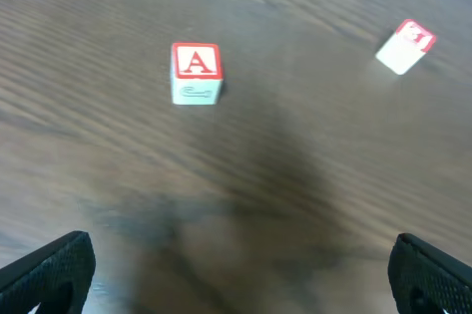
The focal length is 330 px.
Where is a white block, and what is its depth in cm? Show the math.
Location: (195, 61)
Endpoints: (196, 43), (196, 104)
Span in pixels = 104 - 43 = 61 px
Real span: about 4.0 cm
Distance = focal length * real span / span in pixels = 330 * 4.0 / 61 = 21.6 cm
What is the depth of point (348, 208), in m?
0.219
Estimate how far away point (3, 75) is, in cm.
20.6
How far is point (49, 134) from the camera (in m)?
0.196
